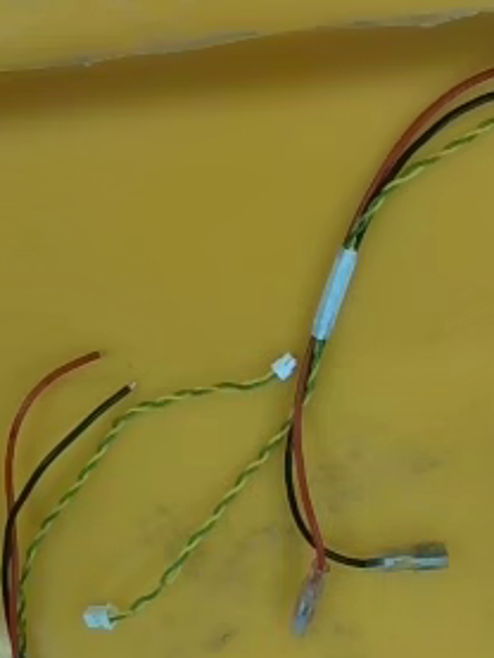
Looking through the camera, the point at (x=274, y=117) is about 8.6 inches away.
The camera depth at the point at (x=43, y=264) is 9.1 inches.
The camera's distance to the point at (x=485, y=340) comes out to 9.3 inches.
